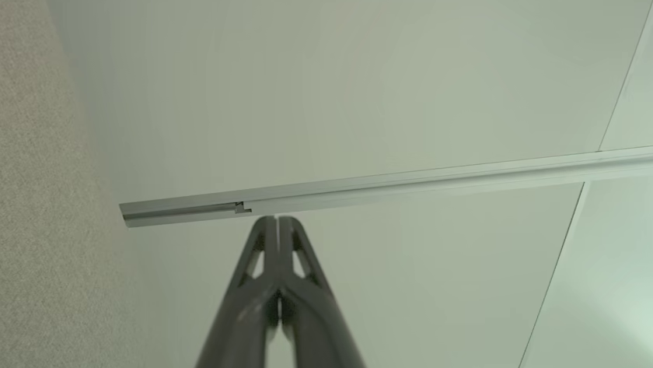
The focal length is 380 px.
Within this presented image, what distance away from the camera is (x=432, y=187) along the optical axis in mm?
851

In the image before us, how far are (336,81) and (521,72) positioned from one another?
1.150ft

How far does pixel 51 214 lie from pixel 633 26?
3.142 feet

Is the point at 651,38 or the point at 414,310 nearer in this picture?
the point at 651,38

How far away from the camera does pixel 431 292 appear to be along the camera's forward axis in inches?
39.79

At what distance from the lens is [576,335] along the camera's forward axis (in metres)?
1.197

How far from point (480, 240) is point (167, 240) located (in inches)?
28.83

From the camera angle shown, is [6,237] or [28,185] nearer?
[6,237]

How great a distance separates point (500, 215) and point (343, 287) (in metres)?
0.404

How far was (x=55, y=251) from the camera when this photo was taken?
0.844 feet

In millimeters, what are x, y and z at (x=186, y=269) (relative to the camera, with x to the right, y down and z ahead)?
(-313, 193, 823)

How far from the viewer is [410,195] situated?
85.2 cm

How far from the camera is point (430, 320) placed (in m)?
1.060

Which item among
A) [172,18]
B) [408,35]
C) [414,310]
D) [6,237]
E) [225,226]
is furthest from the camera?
[414,310]

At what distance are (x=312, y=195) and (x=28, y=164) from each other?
587 mm

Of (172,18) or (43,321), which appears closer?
(43,321)

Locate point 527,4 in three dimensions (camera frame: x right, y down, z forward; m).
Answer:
(0.343, -0.308, 0.688)

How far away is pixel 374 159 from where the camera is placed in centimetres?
78.7

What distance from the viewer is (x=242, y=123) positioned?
0.690m

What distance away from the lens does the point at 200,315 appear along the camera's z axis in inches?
35.00

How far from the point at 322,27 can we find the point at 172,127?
12.31 inches

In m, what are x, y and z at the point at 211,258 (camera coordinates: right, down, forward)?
(-0.254, 0.167, 0.823)

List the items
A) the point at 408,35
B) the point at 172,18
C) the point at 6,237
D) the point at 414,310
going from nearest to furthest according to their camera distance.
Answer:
the point at 6,237 → the point at 172,18 → the point at 408,35 → the point at 414,310
